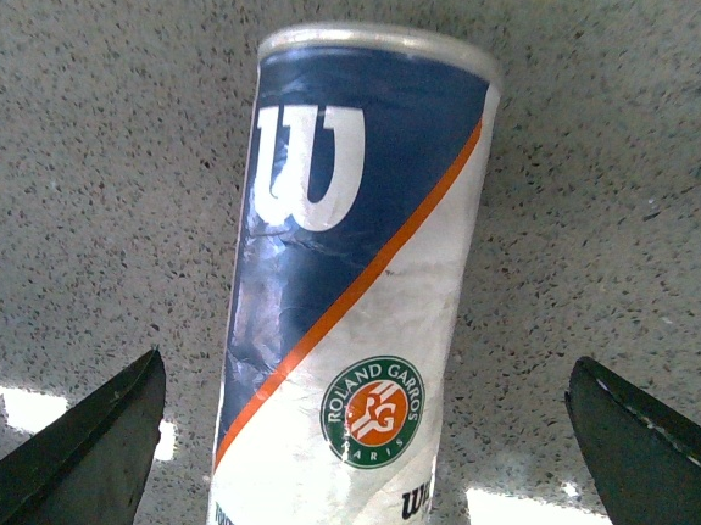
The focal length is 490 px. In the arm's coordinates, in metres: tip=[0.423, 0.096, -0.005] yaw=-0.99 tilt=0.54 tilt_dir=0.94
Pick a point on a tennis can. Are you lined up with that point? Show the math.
Tennis can: at (371, 130)
Spot straight below the gripper: (365, 350)
Gap right in the picture: about 0.001 m
Gap up in the picture: about 0.052 m
Picture right, in the arm's axes = (cos(yaw), sin(yaw)) = (cos(-0.99), sin(-0.99)) = (0.549, -0.836)
Picture up, in the arm's axes = (-sin(yaw), cos(yaw)) = (0.836, 0.549)
Move = gap right * picture right + gap up * picture up = 0.001 * (0.549, -0.836) + 0.052 * (0.836, 0.549) = (0.044, 0.028) m
New position = tip + move = (0.423, 0.096) + (0.044, 0.028) = (0.467, 0.124) m
Distance to move = sqrt(0.044^2 + 0.028^2) = 0.052 m
Lined up (within 0.02 m)? 0.052 >= 0.02, so no
